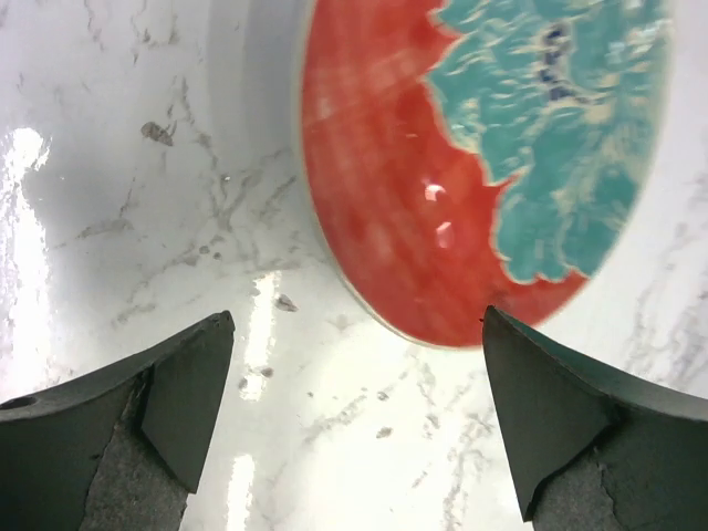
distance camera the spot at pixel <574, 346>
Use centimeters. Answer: 31.3 cm
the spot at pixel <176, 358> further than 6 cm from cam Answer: yep
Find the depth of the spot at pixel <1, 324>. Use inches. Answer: 5.7 in
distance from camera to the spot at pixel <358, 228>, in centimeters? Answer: 17.6 cm
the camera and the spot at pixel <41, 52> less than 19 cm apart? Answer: yep
